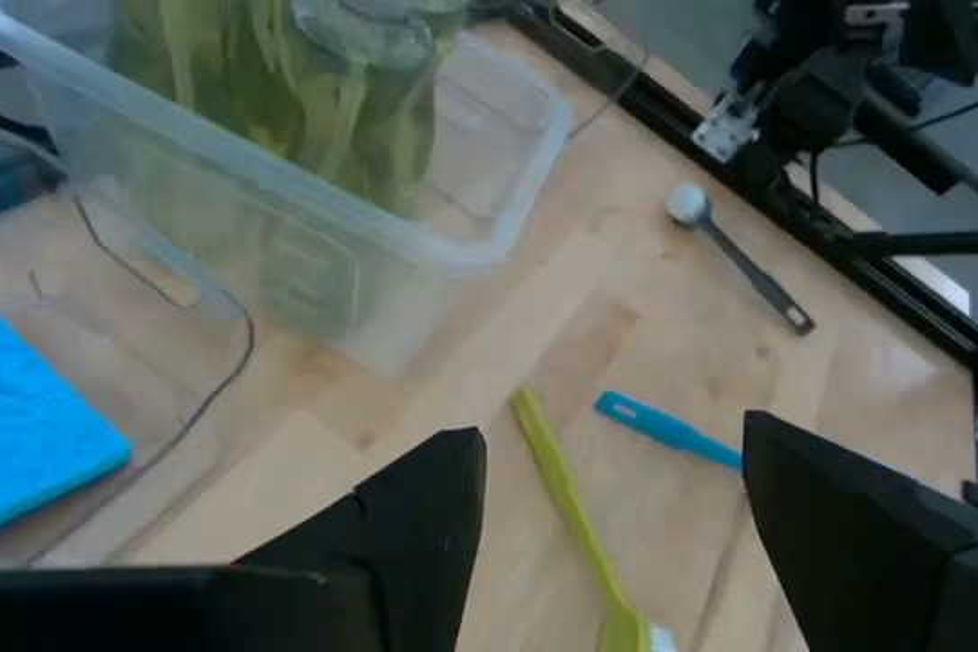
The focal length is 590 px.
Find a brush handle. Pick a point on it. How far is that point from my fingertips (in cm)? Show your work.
Where the fingertips would meet: pixel (607, 434), depth ≈ 11.0 cm
Brush handle: pixel (526, 408), depth ≈ 40.1 cm
Ahead = object depth - fingertip depth = 40.1 - 11.0 = 29.1 cm
Right of the fingertips ≈ -2.9 cm
Down from the fingertips ≈ 3.3 cm
Total distance = sqrt(ahead^2 + right^2 + down^2) = sqrt(29.1^2 + (-2.9)^2 + 3.3^2) = 29.4 cm
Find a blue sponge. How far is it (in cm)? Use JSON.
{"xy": [47, 444], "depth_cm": 26.5}
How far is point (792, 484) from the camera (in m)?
0.086
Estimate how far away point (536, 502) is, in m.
0.376
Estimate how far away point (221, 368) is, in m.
0.342
